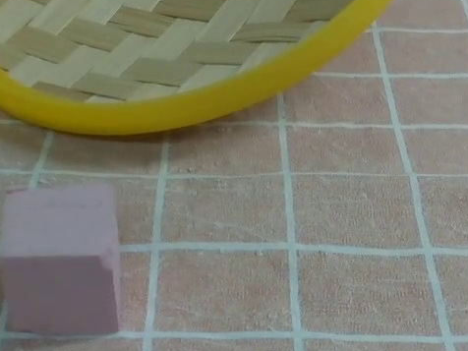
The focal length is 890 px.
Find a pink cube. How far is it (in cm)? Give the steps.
Location: (59, 235)
Edge pixels: (54, 188), (65, 335)
Apparent size = sqrt((65 - 54)^2 + (335 - 188)^2) = 147 px
Real size ≈ 4.8 cm
Distance from the camera = focal length * real size / apparent size = 890 * 4.8 / 147 = 29.1 cm
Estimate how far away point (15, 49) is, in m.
0.41
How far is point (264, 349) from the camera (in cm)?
28.6
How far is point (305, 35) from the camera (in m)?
0.35
